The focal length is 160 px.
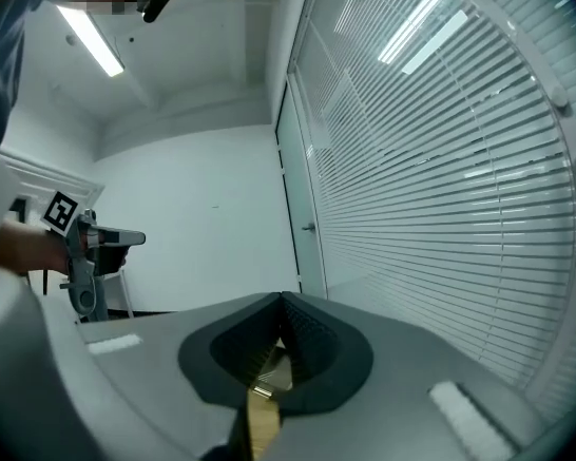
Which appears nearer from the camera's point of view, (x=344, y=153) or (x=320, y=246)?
(x=344, y=153)

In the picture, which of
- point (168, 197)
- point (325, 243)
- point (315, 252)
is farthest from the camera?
point (168, 197)

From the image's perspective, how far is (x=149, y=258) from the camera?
1721 millimetres

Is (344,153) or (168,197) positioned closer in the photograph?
(344,153)

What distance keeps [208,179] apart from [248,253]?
1072 mm

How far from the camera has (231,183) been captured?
1863 millimetres

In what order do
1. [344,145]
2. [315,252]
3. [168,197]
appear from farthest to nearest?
1. [168,197]
2. [315,252]
3. [344,145]

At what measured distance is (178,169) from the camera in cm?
174.7

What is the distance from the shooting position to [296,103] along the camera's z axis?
3.206 feet

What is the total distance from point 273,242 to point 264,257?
231 millimetres

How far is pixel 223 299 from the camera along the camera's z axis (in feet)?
6.24

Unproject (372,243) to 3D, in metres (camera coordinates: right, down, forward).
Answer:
(0.334, 0.054, 0.589)

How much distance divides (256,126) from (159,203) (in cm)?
168.1

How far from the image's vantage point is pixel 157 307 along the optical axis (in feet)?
5.74

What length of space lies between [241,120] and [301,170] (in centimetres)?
140.8

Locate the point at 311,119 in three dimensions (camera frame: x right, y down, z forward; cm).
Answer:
(15.7, -69.7, 86.2)

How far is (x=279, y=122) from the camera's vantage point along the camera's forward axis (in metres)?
1.65

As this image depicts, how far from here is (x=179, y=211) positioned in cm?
178.0

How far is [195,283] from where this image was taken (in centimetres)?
184.0

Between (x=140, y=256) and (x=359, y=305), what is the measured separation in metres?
2.55

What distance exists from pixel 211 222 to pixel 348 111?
6.007ft

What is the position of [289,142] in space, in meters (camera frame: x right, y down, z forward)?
(0.021, -0.856, 1.417)
